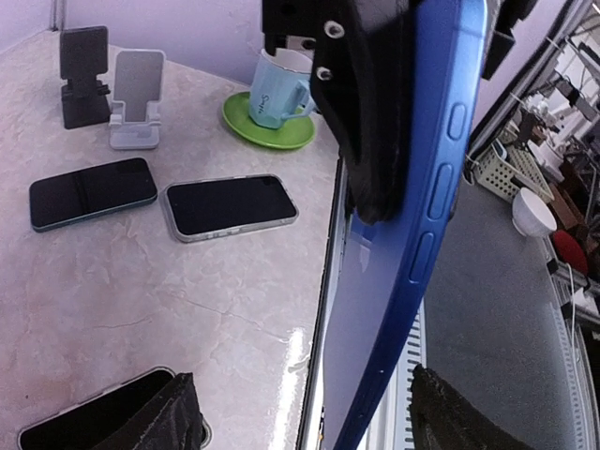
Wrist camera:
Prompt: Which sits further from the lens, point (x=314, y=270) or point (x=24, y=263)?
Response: point (x=314, y=270)

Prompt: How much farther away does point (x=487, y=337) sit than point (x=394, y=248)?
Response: 12.4 inches

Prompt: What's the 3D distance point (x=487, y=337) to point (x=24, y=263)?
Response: 21.7 inches

